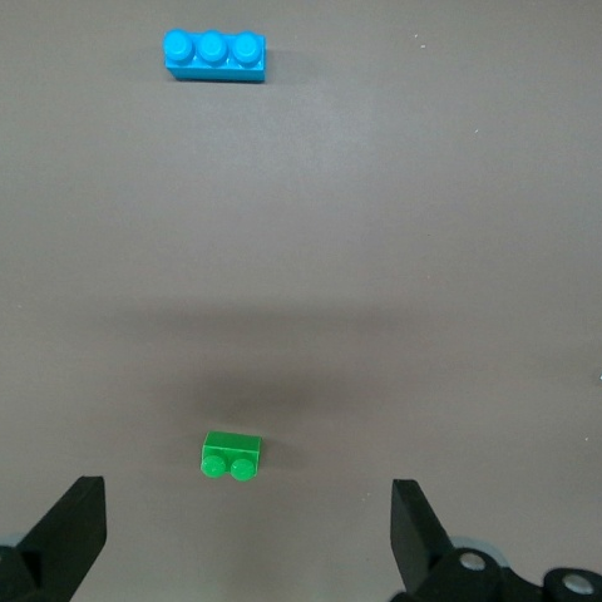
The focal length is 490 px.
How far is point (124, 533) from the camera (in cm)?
60.2
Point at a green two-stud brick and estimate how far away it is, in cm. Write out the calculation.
Location: (231, 454)
Edge pixels: (201, 453), (258, 459)
Apparent size = √((258 − 201)² + (459 − 453)²) = 57 px
True size ≈ 6.3 cm
Depth = focal length × true size / apparent size = 490 × 6.3 / 57 = 54.2 cm
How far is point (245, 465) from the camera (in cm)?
52.5
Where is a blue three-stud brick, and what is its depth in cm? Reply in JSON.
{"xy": [216, 54], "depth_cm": 43.9}
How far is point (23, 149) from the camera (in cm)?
50.9
